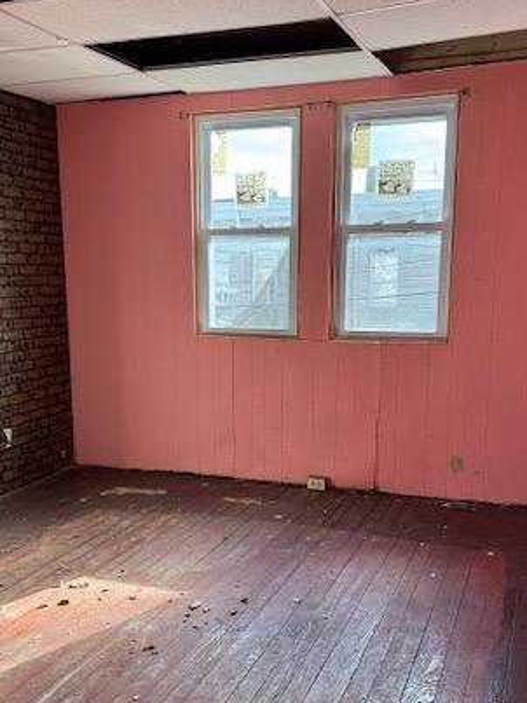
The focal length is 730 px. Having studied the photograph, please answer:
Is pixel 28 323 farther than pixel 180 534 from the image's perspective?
Yes

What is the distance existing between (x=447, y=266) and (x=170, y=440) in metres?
2.33

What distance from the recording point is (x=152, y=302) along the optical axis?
5337 mm

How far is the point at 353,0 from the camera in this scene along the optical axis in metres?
3.34

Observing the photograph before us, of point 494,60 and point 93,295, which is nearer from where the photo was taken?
point 494,60

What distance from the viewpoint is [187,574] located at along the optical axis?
11.8ft

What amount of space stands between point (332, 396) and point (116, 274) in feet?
6.03

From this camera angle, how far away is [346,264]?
4845 mm

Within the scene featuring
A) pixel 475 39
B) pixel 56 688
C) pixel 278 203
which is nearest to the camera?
pixel 56 688

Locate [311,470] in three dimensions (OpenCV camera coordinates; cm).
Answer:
(33, 83, 504)

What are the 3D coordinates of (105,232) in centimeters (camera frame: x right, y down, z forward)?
(-115, -86, 539)

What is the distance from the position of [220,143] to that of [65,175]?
1211 millimetres

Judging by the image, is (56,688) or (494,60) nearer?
(56,688)

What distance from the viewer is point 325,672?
2676 mm

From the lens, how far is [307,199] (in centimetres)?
485

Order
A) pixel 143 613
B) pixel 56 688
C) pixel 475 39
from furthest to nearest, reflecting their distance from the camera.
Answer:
1. pixel 475 39
2. pixel 143 613
3. pixel 56 688

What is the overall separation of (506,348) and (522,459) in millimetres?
705

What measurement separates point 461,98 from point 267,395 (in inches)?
87.3

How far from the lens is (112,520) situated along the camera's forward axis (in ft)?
14.4

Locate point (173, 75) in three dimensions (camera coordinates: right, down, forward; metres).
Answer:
(-0.55, -1.67, 4.61)

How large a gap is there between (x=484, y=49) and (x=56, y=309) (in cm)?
331

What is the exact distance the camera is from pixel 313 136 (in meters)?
4.82

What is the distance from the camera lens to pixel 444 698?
2495 mm
